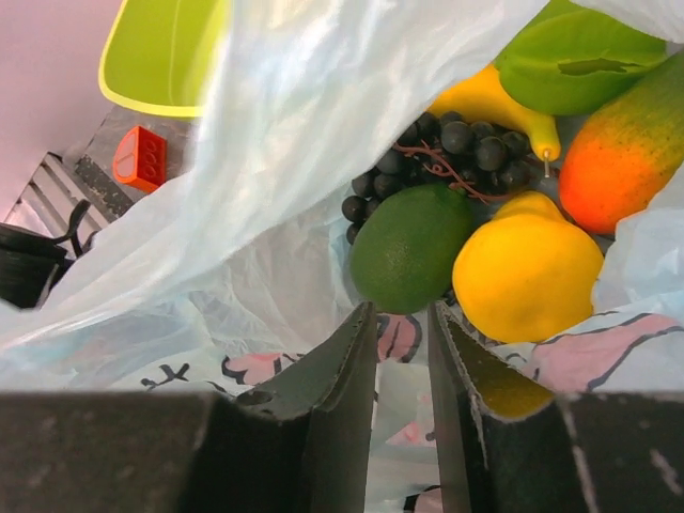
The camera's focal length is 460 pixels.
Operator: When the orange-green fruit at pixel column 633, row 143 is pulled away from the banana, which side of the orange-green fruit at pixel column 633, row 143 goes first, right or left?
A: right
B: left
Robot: A
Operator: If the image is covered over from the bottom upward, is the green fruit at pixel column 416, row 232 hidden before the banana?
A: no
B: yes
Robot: B
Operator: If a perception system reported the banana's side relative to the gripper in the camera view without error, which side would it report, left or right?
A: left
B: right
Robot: B
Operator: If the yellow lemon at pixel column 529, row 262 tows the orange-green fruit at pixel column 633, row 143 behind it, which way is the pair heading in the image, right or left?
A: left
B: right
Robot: A
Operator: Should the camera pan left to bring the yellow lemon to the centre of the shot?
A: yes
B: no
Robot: B
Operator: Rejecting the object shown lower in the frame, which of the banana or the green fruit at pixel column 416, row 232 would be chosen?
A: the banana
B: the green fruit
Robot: A
